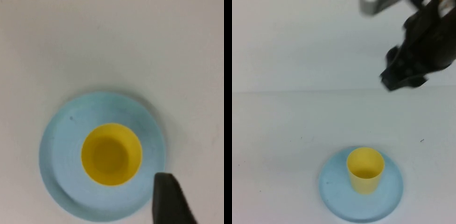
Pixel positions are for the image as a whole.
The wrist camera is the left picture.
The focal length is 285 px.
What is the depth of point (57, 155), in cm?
43.1
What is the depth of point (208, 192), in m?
0.426
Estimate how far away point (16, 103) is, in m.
0.443
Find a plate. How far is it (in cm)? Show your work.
Pixel: (59, 158)
Opposite edges: (73, 214), (129, 98)
Apparent span = √((129 − 73)² + (214 − 98)²) = 129 px
Actual span ≈ 19.3 cm
Distance = focal length × actual span / apparent span = 285 × 19.3 / 129 = 42.6 cm
